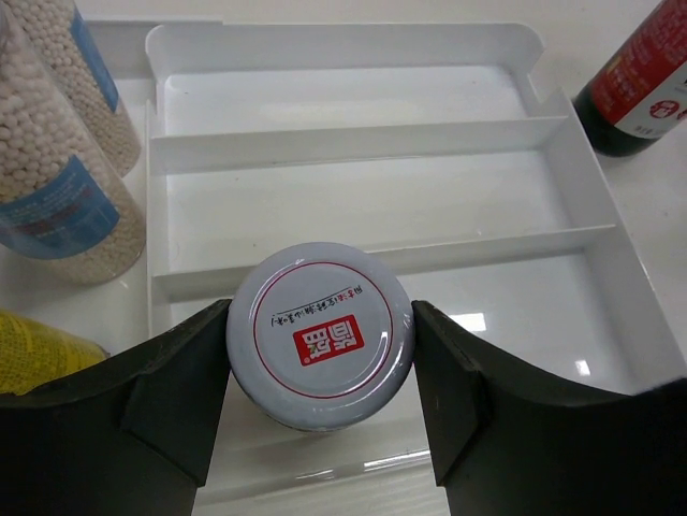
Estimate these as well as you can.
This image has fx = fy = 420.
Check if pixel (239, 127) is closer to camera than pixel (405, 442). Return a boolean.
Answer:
False
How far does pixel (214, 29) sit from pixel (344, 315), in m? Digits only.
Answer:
0.221
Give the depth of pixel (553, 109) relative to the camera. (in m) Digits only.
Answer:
0.287
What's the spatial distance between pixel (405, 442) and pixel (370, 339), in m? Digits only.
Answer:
0.117
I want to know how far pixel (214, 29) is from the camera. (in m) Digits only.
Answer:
0.258
